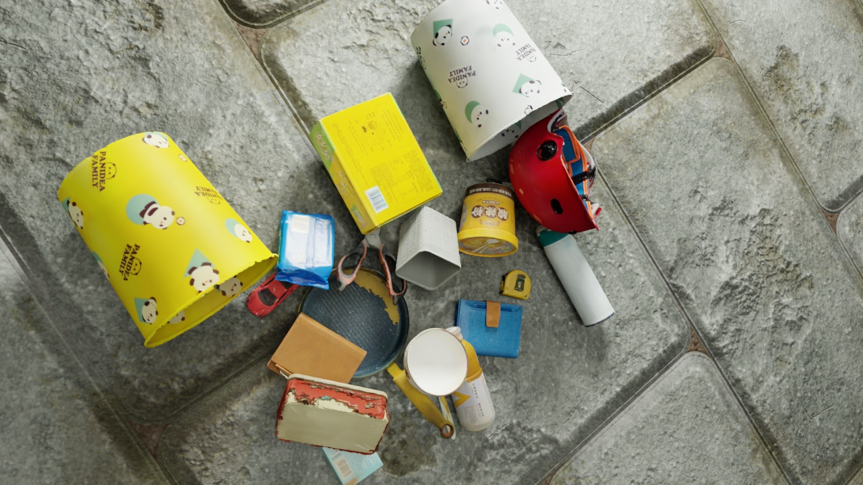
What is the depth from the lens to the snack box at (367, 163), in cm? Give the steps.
Opposite edges: (342, 109), (400, 216)
Real span across the view ≈ 21.7 cm
Apparent span = √((400 − 342)² + (216 − 109)²) = 122 px
Focal length ≈ 620 px
Depth = focal length × real span ÷ apparent span = 620 × 21.7 ÷ 122 = 110.3 cm
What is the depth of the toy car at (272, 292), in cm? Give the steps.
Opposite edges: (252, 314), (288, 282)
Real span across the view ≈ 8.1 cm
Apparent span = √((288 − 252)² + (314 − 282)²) = 48 px
Depth = focal length × real span ÷ apparent span = 620 × 8.1 ÷ 48 = 104.6 cm
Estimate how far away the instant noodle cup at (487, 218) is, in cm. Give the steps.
Opposite edges: (487, 180), (487, 257)
Real span across the view ≈ 14.5 cm
Apparent span = 257 − 180 = 77 px
Depth = focal length × real span ÷ apparent span = 620 × 14.5 ÷ 77 = 116.8 cm
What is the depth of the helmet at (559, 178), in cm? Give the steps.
Opposite edges: (560, 108), (560, 232)
Real span across the view ≈ 23.2 cm
Apparent span = 232 − 108 = 124 px
Depth = focal length × real span ÷ apparent span = 620 × 23.2 ÷ 124 = 116.0 cm
